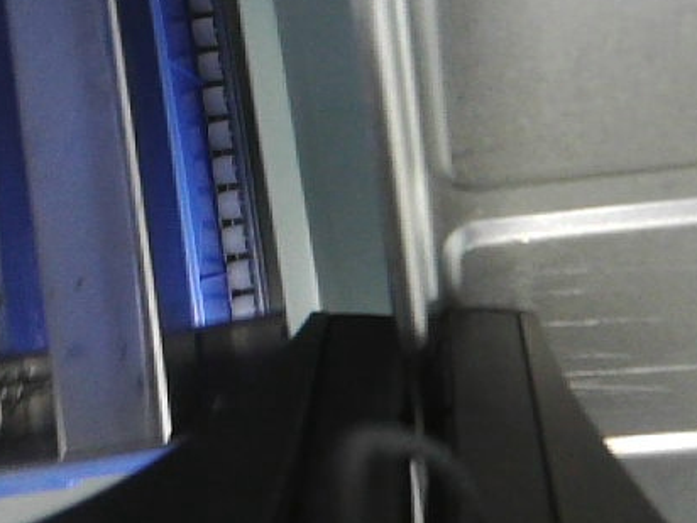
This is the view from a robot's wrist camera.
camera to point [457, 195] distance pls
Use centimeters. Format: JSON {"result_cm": 12.3}
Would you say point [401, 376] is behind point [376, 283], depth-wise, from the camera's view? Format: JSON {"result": false}
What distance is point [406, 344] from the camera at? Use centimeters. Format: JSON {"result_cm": 10.6}
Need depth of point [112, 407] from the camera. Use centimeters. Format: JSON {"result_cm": 27.5}
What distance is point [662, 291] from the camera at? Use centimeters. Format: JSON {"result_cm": 13.0}
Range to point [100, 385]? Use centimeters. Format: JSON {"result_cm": 27.5}
